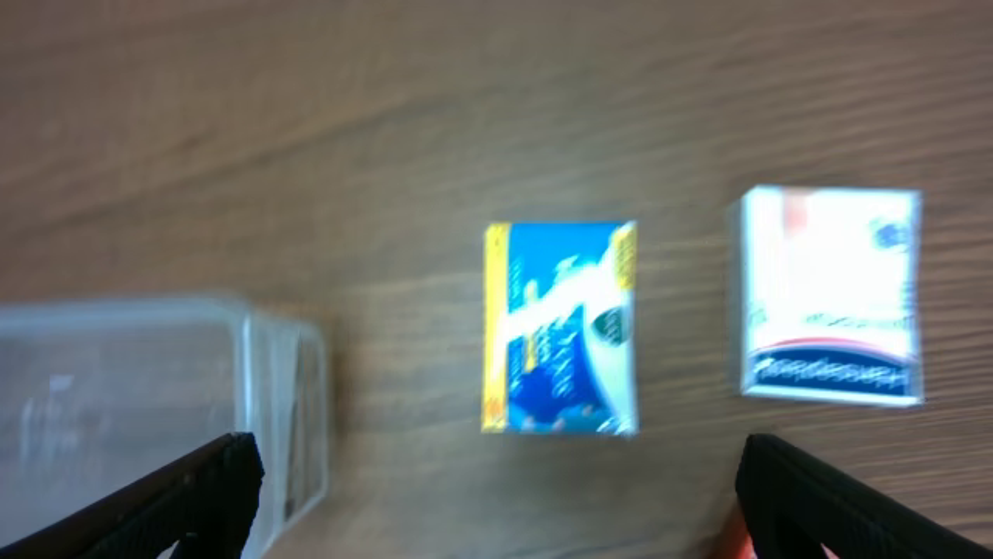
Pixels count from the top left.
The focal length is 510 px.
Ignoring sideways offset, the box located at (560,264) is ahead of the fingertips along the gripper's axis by 18.4 cm.
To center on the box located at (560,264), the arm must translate right.
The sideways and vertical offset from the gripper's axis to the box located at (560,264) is 3.7 cm to the right and 3.8 cm down.
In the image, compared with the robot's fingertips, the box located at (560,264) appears higher.
